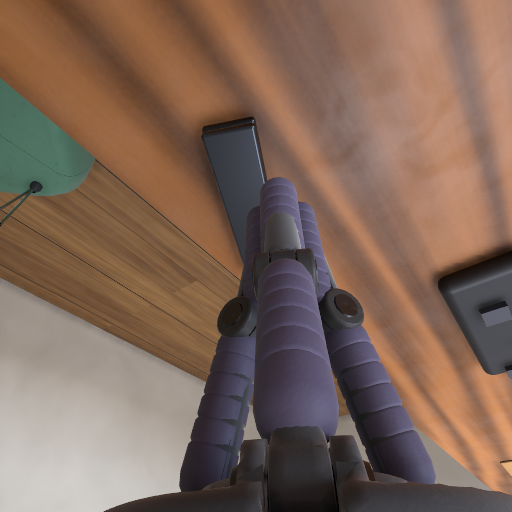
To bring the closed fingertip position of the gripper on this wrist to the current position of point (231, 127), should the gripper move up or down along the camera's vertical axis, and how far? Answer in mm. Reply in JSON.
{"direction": "up", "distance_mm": 56}

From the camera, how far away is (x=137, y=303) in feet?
5.168

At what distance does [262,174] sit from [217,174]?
0.086ft

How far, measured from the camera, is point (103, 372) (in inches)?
64.29

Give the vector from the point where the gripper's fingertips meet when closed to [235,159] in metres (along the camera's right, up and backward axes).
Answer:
(-0.021, 0.042, -0.063)

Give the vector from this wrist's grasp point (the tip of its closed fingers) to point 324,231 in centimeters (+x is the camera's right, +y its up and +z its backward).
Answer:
(4.0, 0.5, -11.9)

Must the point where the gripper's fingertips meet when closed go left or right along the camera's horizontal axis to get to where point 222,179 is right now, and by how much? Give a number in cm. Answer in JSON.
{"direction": "left", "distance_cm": 2.9}

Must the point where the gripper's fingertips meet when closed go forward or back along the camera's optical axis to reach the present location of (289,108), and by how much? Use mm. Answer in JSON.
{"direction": "forward", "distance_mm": 55}

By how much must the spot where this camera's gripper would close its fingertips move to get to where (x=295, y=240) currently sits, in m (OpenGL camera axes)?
(0.002, -0.008, 0.032)

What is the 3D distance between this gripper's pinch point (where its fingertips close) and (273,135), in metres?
0.087

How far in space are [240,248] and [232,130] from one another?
0.287 feet

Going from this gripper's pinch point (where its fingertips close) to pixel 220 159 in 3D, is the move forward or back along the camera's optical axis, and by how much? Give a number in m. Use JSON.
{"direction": "forward", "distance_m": 0.063}

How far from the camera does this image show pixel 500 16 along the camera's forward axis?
15.8 cm

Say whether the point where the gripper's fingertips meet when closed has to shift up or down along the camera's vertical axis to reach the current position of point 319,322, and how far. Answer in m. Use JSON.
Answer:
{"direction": "down", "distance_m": 0.026}

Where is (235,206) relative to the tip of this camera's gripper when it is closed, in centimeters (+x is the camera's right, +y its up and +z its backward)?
(-2.2, 1.9, -8.7)

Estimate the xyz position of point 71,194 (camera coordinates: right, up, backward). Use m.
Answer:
(-0.608, 0.203, -1.140)

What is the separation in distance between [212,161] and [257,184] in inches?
1.17

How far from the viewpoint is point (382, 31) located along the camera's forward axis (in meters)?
0.162

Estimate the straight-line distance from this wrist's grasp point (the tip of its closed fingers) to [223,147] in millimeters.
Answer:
79

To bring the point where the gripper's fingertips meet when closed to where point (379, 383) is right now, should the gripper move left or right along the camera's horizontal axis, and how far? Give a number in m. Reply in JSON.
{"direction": "right", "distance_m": 0.023}
